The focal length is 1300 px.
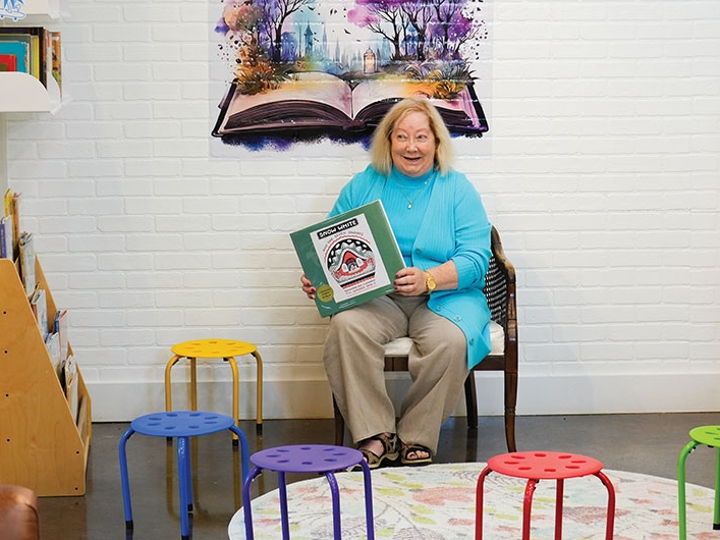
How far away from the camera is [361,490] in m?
4.19

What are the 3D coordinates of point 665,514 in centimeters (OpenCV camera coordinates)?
(92, 74, 397)

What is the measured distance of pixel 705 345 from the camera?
208 inches

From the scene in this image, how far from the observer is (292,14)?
4.99 metres

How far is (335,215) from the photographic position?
15.4 feet

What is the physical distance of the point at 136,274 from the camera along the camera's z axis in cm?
508

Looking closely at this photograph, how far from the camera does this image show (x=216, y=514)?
156 inches

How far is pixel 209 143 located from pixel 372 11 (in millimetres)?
802

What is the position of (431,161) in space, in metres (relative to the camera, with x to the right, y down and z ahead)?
(0.26, -0.39, 4.75)

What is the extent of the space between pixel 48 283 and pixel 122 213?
40 centimetres

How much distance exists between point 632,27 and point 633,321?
116 cm

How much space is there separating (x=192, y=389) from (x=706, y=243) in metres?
2.10

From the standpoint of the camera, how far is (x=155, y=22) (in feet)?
16.2

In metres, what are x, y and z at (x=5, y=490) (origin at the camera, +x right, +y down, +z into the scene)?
(-0.67, 0.42, 2.44)

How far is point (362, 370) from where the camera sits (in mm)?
4532

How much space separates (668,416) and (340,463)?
2224 mm

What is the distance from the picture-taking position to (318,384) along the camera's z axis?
5182 mm

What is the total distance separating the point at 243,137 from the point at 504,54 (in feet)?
3.46
